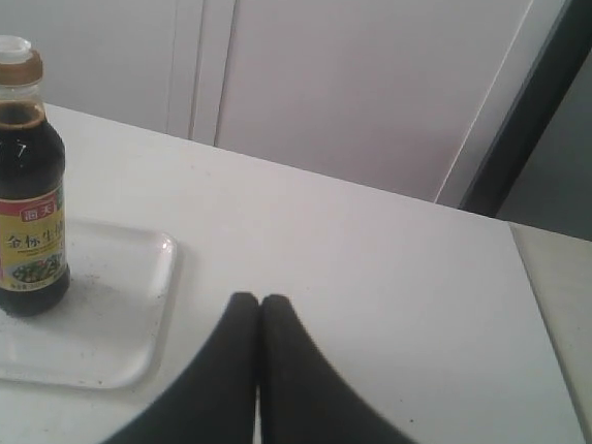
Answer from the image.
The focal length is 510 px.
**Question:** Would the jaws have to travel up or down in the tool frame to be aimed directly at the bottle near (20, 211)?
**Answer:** down

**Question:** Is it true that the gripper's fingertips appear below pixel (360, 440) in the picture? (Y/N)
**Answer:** N

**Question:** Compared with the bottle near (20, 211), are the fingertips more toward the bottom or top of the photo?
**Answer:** bottom

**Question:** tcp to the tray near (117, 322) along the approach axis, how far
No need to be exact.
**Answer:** 0.29 m

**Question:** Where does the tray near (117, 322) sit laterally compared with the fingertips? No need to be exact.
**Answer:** 0.13 m left

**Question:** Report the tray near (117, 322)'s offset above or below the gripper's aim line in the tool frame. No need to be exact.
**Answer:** 0.20 m down

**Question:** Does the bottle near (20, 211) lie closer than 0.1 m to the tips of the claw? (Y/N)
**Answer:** N

